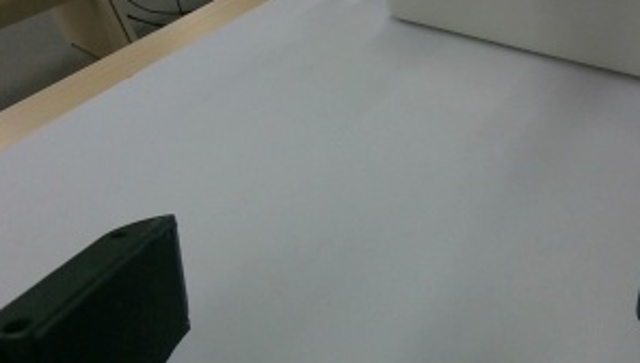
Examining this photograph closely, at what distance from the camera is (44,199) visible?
0.301 metres

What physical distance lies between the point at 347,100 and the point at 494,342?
198 mm

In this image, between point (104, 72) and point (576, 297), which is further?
point (104, 72)

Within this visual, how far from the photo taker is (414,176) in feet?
0.883

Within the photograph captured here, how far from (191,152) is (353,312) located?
163 millimetres

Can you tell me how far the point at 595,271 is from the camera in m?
0.205

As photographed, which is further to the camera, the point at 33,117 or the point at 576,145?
the point at 33,117

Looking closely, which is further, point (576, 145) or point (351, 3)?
point (351, 3)

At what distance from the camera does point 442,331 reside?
198 mm

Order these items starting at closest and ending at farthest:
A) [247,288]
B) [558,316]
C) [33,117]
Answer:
1. [558,316]
2. [247,288]
3. [33,117]

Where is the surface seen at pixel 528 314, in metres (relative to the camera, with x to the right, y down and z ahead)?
(0.092, 0.059, 0.196)

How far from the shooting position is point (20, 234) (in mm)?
282

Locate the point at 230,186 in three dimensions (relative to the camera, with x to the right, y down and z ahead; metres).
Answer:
(-0.052, 0.003, 0.286)

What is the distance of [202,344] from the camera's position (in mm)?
212

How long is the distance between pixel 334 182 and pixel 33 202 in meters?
0.181

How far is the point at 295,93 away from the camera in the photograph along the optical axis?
34.9cm

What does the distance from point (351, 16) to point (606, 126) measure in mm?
243

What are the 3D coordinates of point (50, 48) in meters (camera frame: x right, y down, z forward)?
(-1.099, -0.546, 2.085)

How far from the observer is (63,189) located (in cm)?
30.5

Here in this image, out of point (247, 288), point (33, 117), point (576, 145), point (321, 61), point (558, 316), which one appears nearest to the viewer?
point (558, 316)

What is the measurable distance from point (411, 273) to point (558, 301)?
6.8 centimetres

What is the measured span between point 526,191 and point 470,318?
3.43 inches

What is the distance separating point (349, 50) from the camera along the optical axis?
0.385 meters
